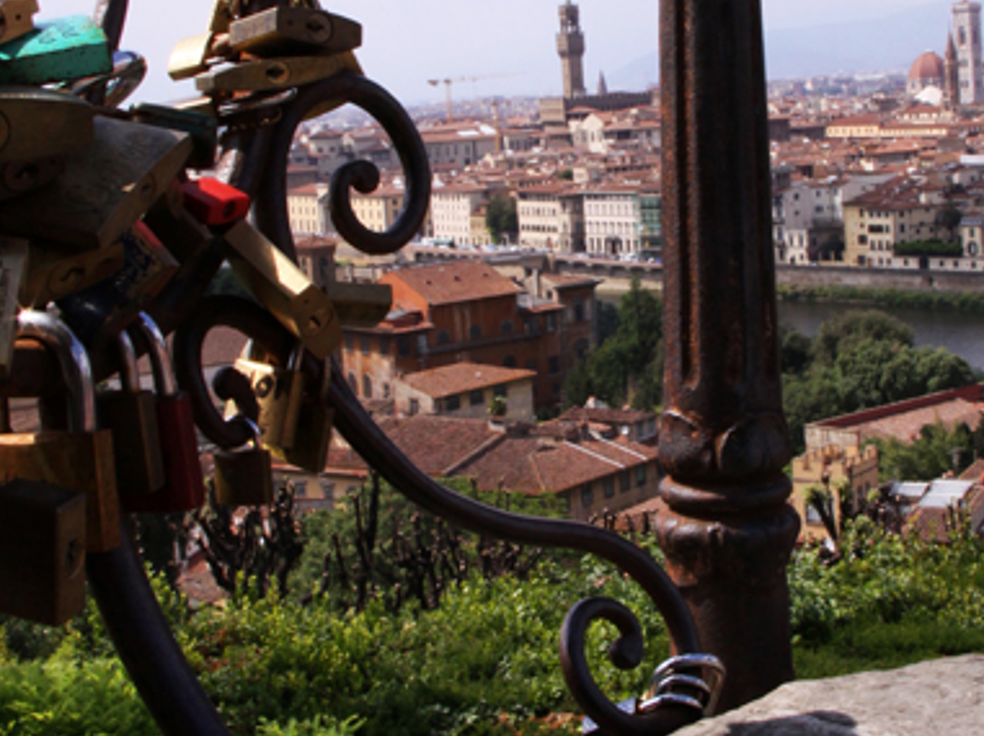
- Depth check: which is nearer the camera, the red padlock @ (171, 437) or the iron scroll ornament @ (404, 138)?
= red padlock
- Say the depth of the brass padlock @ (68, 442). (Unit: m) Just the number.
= 0.892
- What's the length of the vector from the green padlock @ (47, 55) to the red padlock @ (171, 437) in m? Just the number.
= 0.162
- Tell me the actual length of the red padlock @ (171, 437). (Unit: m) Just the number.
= 0.078
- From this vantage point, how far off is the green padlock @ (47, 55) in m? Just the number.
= 0.890
